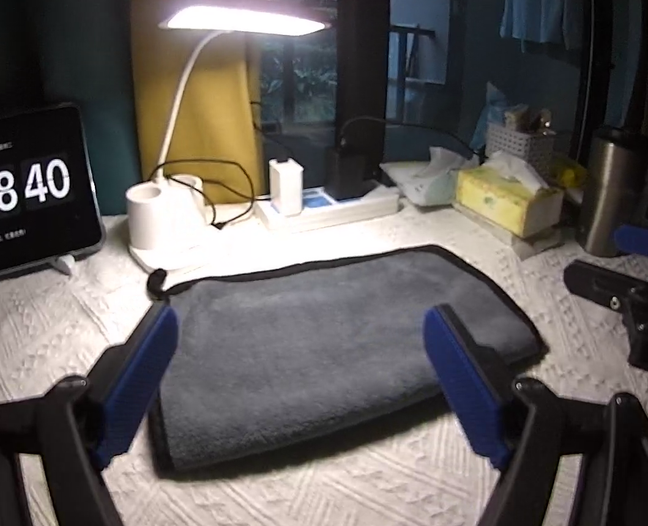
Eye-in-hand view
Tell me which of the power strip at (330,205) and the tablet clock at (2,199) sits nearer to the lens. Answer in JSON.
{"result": "tablet clock"}
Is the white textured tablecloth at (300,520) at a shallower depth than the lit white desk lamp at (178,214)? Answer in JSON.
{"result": true}
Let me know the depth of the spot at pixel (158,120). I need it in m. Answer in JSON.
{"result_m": 0.383}
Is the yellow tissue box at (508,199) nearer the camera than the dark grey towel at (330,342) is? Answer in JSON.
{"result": false}
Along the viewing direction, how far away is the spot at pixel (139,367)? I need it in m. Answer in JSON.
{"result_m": 0.085}
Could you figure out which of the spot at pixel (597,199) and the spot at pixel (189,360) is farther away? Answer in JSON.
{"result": "spot at pixel (597,199)"}
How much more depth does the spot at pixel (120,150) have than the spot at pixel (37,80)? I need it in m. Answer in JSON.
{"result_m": 0.100}
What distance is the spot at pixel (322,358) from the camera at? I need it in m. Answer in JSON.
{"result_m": 0.270}
